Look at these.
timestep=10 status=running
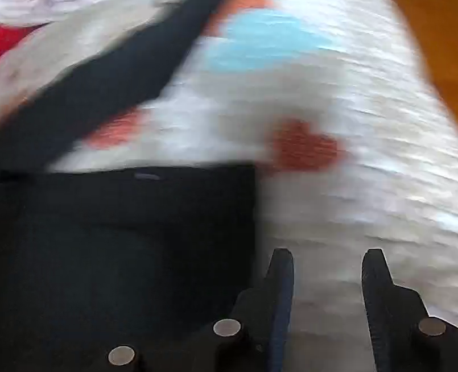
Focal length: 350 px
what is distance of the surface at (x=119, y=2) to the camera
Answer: About 520 mm.
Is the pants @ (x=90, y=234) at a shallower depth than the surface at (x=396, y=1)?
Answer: yes
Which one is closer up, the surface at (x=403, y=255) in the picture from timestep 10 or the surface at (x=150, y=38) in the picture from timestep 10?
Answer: That would be the surface at (x=403, y=255) in the picture from timestep 10.
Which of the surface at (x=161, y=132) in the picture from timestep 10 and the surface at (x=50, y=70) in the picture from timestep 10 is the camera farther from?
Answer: It's the surface at (x=50, y=70) in the picture from timestep 10.
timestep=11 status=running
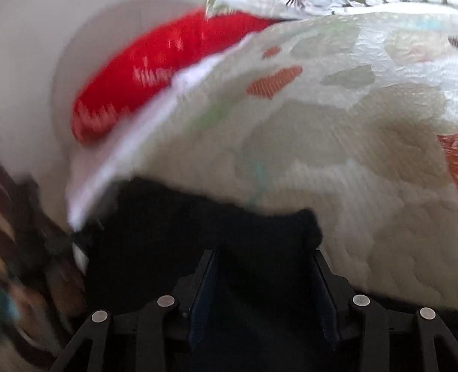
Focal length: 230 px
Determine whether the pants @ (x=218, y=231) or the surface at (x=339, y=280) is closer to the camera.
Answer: It looks like the surface at (x=339, y=280) is nearer.
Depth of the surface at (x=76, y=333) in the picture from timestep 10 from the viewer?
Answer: The camera is 173 mm from the surface at (x=76, y=333) in the picture from timestep 10.
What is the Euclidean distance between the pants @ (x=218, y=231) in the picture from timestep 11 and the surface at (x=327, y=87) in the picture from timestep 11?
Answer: Around 198 mm, point to point.
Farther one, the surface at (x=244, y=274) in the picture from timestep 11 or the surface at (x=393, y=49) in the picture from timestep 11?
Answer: The surface at (x=393, y=49) in the picture from timestep 11, I'd say.
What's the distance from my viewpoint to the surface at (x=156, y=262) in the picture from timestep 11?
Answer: Roughly 171 mm from the viewpoint.
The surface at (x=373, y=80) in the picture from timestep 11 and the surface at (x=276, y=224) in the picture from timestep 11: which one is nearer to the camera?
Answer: The surface at (x=276, y=224) in the picture from timestep 11 is in front.
